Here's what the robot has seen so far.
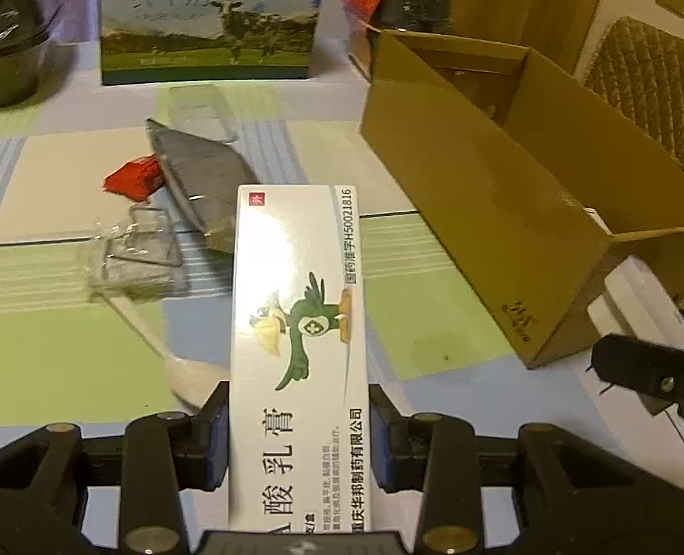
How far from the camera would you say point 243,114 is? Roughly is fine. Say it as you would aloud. five hundred fifty millimetres
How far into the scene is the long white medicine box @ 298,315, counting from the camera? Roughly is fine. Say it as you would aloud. one hundred forty-one millimetres
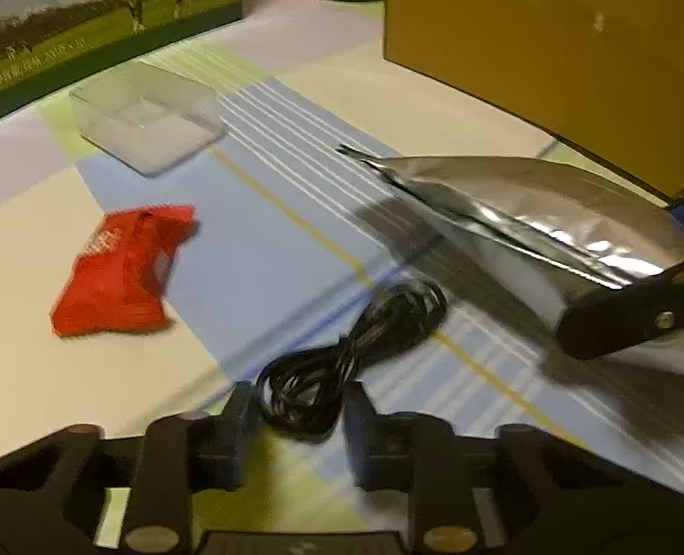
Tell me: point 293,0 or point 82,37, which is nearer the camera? point 82,37
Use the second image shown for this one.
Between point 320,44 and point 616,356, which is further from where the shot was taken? point 320,44
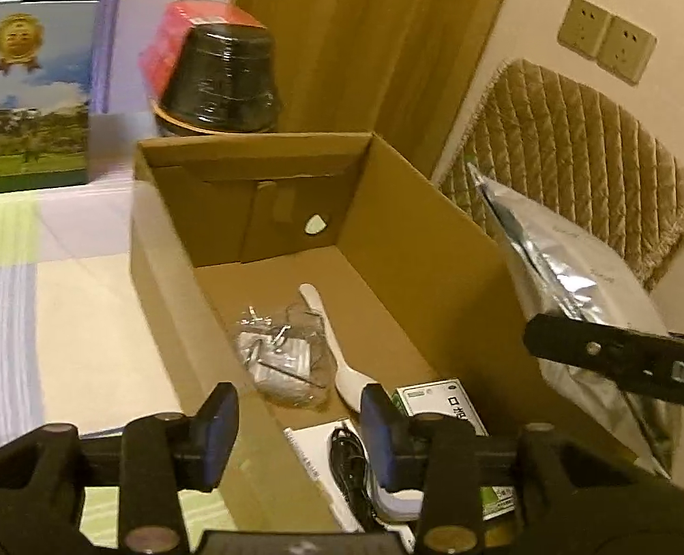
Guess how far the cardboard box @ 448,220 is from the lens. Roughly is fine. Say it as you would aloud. three hundred eighty-four millimetres
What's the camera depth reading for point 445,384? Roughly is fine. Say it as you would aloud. three hundred seventy millimetres
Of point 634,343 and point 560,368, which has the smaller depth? point 634,343
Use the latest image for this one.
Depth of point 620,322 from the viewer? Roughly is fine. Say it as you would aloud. one hundred ninety millimetres
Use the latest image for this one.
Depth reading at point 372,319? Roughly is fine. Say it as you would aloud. four hundred fifty-two millimetres
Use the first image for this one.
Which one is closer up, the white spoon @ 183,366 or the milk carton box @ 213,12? the white spoon
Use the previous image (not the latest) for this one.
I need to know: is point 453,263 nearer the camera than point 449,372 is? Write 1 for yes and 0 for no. 0
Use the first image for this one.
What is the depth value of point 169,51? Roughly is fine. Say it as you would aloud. five hundred fifty millimetres
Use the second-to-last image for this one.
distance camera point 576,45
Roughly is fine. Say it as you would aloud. two hundred forty-three millimetres
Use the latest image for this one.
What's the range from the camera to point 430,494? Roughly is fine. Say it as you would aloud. seventy-four millimetres
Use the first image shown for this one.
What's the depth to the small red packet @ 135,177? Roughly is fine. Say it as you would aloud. four hundred nine millimetres
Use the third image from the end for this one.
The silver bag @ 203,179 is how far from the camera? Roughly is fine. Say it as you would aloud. three hundred seventy-one millimetres
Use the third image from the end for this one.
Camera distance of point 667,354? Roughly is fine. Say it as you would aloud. one hundred forty-seven millimetres
